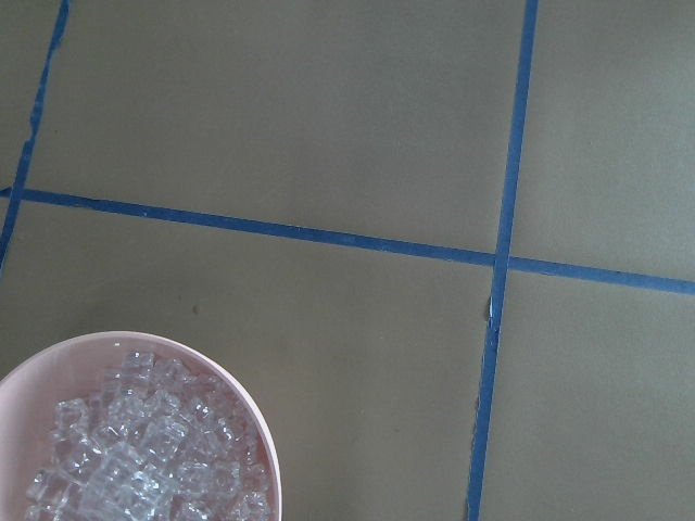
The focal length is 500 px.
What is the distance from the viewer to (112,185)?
1.381 ft

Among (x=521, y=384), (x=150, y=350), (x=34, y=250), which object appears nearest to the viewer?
(x=150, y=350)

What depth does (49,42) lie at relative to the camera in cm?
44.1

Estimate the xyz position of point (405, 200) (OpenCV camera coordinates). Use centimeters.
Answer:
(4.6, -4.8, 40.8)

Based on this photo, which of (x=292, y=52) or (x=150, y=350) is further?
(x=292, y=52)

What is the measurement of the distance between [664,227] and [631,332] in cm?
8.8

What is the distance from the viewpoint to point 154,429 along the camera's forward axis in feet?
1.141

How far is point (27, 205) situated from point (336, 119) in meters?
0.269

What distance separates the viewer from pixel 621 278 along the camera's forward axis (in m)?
0.392

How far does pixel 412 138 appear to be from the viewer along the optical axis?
1.360 feet

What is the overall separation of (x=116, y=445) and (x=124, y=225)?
0.173m

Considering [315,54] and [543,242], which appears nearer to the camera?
[543,242]

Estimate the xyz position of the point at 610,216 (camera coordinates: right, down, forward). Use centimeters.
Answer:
(20.8, -3.4, 39.9)

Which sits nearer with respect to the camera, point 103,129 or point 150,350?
point 150,350

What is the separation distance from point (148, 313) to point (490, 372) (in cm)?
27.5

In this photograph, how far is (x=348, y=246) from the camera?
40.5cm

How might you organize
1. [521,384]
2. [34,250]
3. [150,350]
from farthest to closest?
[34,250], [521,384], [150,350]

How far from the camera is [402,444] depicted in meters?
0.383

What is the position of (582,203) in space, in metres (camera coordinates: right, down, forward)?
(0.187, -0.044, 0.401)

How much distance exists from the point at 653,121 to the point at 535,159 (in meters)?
0.101

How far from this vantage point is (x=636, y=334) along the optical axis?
386 millimetres

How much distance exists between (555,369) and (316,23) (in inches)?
13.63

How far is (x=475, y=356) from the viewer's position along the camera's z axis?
0.389 metres
